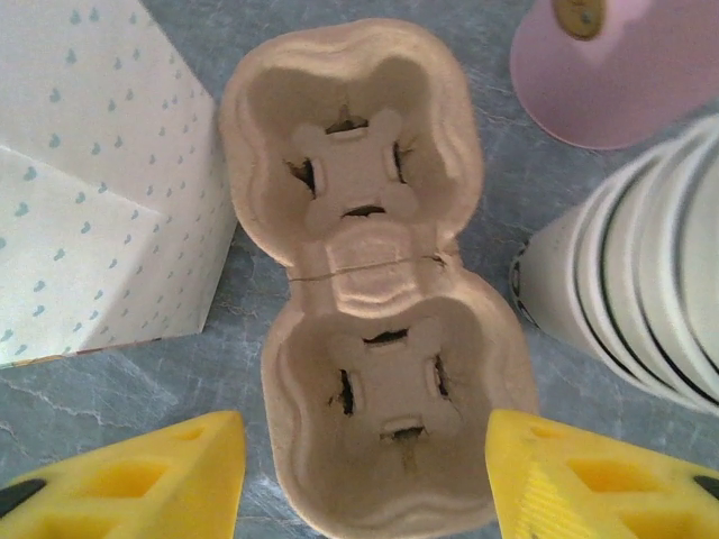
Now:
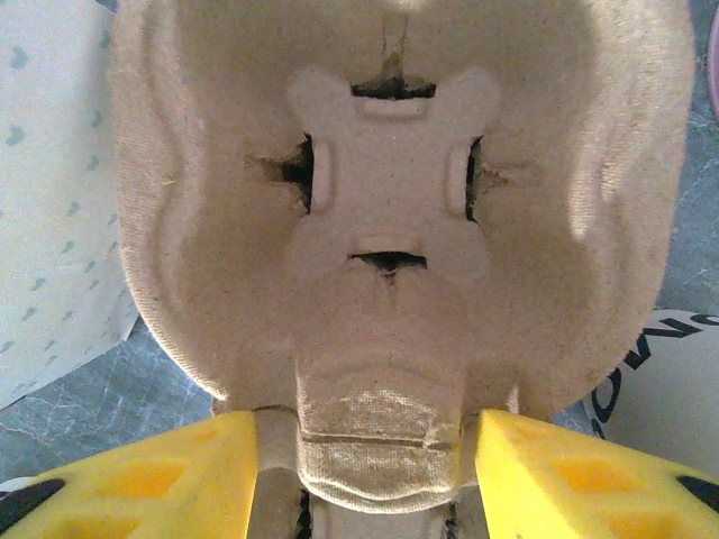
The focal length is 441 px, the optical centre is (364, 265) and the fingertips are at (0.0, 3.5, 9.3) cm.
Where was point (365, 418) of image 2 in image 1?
[364, 255]
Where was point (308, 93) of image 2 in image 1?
[303, 137]
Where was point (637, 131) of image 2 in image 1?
[450, 104]
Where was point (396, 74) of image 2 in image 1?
[347, 118]
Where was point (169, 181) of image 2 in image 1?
[253, 165]
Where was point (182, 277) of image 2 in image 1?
[263, 211]
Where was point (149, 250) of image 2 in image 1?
[247, 198]
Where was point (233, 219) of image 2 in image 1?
[281, 188]
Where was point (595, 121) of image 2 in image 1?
[434, 104]
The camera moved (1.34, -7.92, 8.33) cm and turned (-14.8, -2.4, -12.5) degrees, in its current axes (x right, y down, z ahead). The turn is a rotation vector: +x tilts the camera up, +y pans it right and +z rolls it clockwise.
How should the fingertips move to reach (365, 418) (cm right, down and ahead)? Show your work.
In image 1: (364, 255)
Lens distortion: small
Without the rotation = (364, 255) rotated by (14.8, 2.4, 12.5) degrees = (398, 141)
Disparity in y = 141 - 418 = -277 px
Pixels from centre = 141 - 265 = -124 px
Depth = (focal length * move down - pixels from centre * move ahead) / disparity = (441 * (-7.92) - (-124) * 8.33) / (-277) = (-3492.72 - (-1032.92)) / (-277) = -2459.8 / (-277) = 8.9 cm
Right of the camera = (x - centre x) * depth / focal length = (365 - 364) * 8.9 / 441 = 0.0 cm
Down from the camera = (y - centre y) * depth / focal length = (418 - 265) * 8.9 / 441 = 3.1 cm
From the fingertips = (right, down, depth) - fingertips = (0.0, 3.1, 8.9) - (0.0, 3.5, 9.3) = (0.0, -0.4, -0.4) cm
If I closed now, would that point be between the fingertips? yes
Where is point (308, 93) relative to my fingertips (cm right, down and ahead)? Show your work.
In image 1: (303, 137)
Lens distortion: small
Without the rotation = (303, 137) rotated by (14.8, 2.4, 12.5) degrees = (361, -8)
Disparity in y = -8 - 93 = -101 px
Pixels from centre = -8 - 265 = -273 px
Depth = (focal length * move down - pixels from centre * move ahead) / disparity = (441 * (-7.92) - (-273) * 8.33) / (-101) = (-3492.72 - (-2274.09)) / (-101) = -1218.63 / (-101) = 12.1 cm
Right of the camera = (x - centre x) * depth / focal length = (308 - 364) * 12.1 / 441 = -1.5 cm
Down from the camera = (y - centre y) * depth / focal length = (93 - 265) * 12.1 / 441 = -4.7 cm
From the fingertips = (right, down, depth) - fingertips = (-1.5, -4.7, 12.1) - (0.0, 3.5, 9.3) = (-1.5, -8.2, 2.8) cm
If I closed now, would that point be between the fingertips? no
